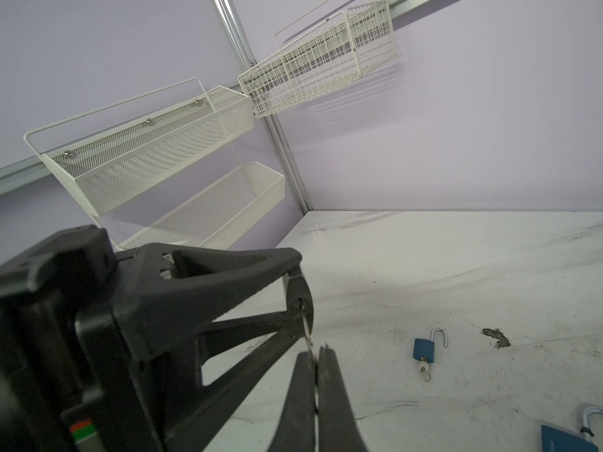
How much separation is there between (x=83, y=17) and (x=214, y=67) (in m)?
0.240

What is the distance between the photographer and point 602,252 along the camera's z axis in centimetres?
34.4

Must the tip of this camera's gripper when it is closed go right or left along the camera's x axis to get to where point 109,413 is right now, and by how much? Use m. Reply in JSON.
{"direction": "left", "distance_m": 0.063}

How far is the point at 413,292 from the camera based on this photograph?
424 millimetres

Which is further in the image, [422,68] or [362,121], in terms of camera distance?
[362,121]

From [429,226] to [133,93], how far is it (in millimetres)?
648

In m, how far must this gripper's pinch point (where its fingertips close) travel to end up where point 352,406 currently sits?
0.294

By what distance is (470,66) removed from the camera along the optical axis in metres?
0.410

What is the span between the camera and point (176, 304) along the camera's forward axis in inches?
3.54

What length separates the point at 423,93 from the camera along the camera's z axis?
47.8 centimetres

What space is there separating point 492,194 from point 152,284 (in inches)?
23.90

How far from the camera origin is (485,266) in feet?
1.327

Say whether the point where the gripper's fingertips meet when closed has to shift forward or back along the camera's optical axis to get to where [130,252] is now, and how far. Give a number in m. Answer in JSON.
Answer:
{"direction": "forward", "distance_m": 0.029}

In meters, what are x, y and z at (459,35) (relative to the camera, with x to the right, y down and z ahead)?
(0.261, -0.293, 0.396)

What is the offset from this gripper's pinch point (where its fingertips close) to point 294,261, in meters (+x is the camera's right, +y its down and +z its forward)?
(-0.007, -0.031, 0.036)

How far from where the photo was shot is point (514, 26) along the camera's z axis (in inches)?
13.89

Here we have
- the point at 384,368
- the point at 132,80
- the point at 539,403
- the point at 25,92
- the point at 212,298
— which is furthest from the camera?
the point at 132,80

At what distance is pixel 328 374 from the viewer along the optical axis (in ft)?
0.260

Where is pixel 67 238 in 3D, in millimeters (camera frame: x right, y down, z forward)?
(-89, 4, 101)

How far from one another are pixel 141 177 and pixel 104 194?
55 mm

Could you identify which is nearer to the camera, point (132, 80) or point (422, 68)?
point (422, 68)

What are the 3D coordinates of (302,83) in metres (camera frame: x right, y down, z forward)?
(0.003, -0.322, 0.601)

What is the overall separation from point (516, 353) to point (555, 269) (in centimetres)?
15.0

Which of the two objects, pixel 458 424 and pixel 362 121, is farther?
pixel 362 121

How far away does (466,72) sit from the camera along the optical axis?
1.371 feet

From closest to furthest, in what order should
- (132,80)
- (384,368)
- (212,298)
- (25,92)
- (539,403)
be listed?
(212,298), (539,403), (384,368), (25,92), (132,80)

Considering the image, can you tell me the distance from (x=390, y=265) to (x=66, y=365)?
48.3 cm
